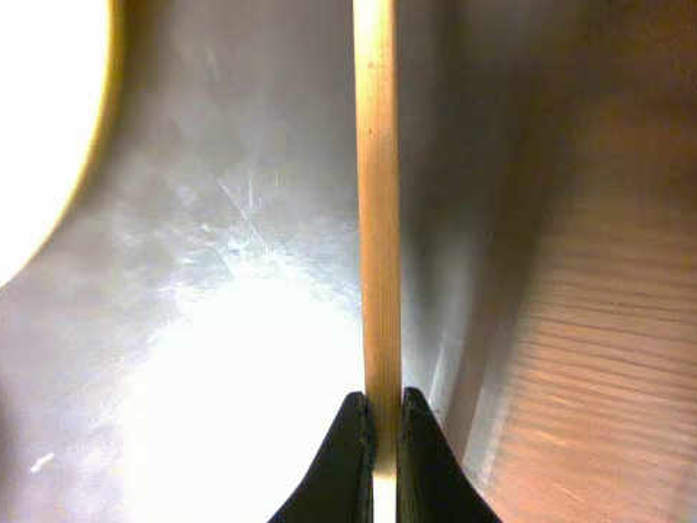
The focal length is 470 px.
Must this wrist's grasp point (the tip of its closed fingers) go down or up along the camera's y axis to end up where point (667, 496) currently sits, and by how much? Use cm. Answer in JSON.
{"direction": "down", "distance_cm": 4.1}

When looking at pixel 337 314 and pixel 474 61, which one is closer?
pixel 474 61

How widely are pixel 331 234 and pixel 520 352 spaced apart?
0.219 feet

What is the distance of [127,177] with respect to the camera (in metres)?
0.14

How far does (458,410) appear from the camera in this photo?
0.467 feet

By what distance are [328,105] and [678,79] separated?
9.2 cm

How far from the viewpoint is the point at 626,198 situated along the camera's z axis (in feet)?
0.41

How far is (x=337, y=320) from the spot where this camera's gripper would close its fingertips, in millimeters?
51

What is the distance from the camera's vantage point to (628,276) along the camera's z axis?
0.13m

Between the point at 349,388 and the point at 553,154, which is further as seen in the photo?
the point at 349,388

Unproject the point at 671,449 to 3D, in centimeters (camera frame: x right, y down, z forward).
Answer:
(10.2, 5.9, 14.1)

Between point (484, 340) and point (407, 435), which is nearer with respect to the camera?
point (407, 435)

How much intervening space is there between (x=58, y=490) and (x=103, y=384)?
4.7 centimetres

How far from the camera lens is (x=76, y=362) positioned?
155 millimetres

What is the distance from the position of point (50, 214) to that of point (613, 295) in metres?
0.17

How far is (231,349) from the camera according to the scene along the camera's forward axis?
0.484ft

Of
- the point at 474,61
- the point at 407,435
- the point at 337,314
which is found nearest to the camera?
the point at 407,435

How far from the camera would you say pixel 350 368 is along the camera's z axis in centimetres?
14.5

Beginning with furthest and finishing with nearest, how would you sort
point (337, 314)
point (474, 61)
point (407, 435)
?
point (337, 314), point (474, 61), point (407, 435)

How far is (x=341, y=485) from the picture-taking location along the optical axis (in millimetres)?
62

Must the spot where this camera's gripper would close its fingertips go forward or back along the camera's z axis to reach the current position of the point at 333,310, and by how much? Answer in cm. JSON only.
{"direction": "forward", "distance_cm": 4.6}

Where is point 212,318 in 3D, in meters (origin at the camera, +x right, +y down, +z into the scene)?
(-0.041, 0.017, 0.146)

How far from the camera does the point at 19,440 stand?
164mm

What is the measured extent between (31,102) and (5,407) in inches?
3.94

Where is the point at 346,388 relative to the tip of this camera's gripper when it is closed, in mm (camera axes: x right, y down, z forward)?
(-6, 5, 52)

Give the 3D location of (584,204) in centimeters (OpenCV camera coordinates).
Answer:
(6.6, -1.6, 12.8)

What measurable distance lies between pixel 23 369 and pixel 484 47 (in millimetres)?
171
